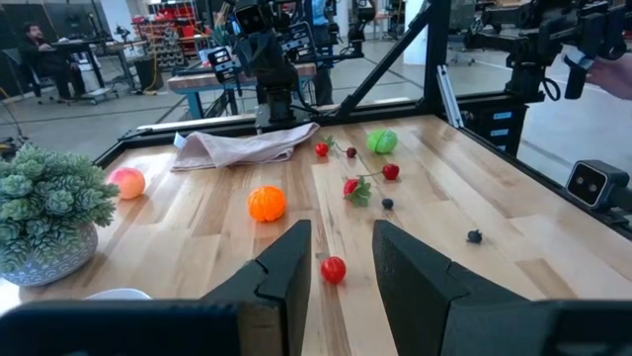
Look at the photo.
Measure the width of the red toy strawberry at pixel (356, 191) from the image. 1.4 inches
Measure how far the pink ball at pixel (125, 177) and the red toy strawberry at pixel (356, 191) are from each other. 14.0 inches
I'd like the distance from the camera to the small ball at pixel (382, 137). 22.6 inches
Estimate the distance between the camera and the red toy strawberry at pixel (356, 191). 17.2 inches
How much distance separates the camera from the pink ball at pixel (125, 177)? 19.4 inches
